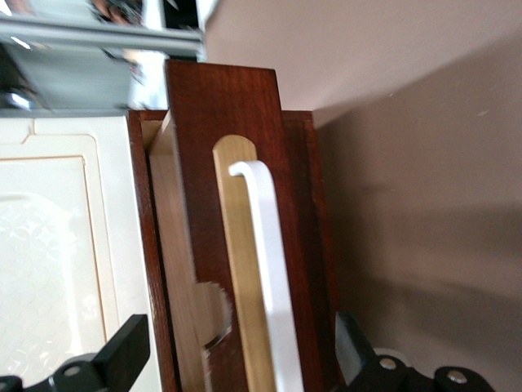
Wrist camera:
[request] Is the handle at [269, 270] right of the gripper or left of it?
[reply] right
